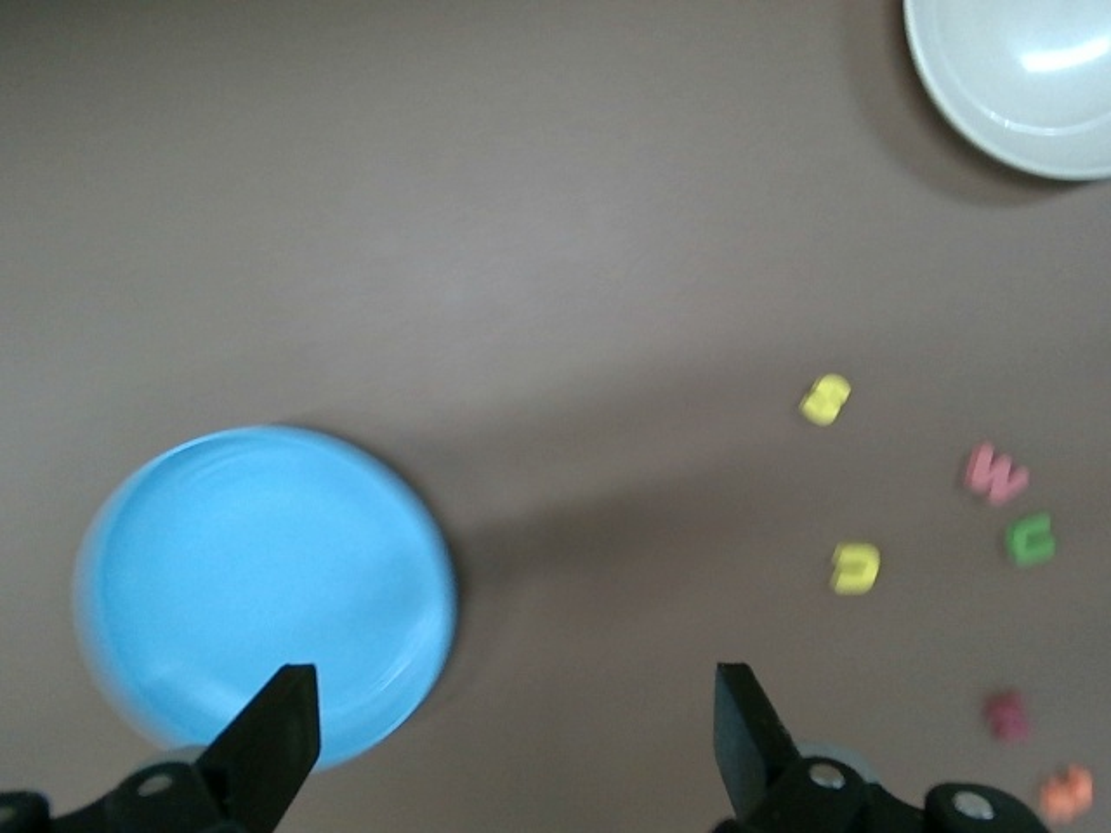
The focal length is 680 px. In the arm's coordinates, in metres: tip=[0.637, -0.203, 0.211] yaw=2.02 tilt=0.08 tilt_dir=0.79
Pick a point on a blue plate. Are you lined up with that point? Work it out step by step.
Blue plate: at (262, 590)
Spot straight below the gripper: (532, 470)
Gap right in the image ≈ -0.156 m
Gap up in the image ≈ -0.065 m
Image right, in the arm's axes = (cos(yaw), sin(yaw)) = (cos(2.02), sin(2.02)) = (-0.434, 0.901)
Image up, in the arm's axes = (-sin(yaw), cos(yaw)) = (-0.901, -0.434)
Move = gap right × image right + gap up × image up = -0.156 × (-0.434, 0.901) + (-0.065) × (-0.901, -0.434) = (0.126, -0.112) m
New position = tip + move = (0.637, -0.203) + (0.126, -0.112) = (0.763, -0.315) m
Length of the move = √(0.126² + (-0.112)²) = 0.169 m
Lined up (within 0.02 m)? 0.169 ≥ 0.02, so no
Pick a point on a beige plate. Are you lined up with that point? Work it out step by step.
Beige plate: at (1025, 78)
Spot straight below the gripper: (532, 470)
Gap right in the image ≈ 0.273 m
Gap up in the image ≈ 0.208 m
Image right, in the arm's axes = (cos(yaw), sin(yaw)) = (cos(2.02), sin(2.02)) = (-0.434, 0.901)
Image up, in the arm's axes = (-sin(yaw), cos(yaw)) = (-0.901, -0.434)
Move = gap right × image right + gap up × image up = 0.273 × (-0.434, 0.901) + 0.208 × (-0.901, -0.434) = (-0.306, 0.156) m
New position = tip + move = (0.637, -0.203) + (-0.306, 0.156) = (0.331, -0.047) m
Length of the move = √((-0.306)² + 0.156²) = 0.343 m
Lined up (within 0.02 m)? 0.343 ≥ 0.02, so no
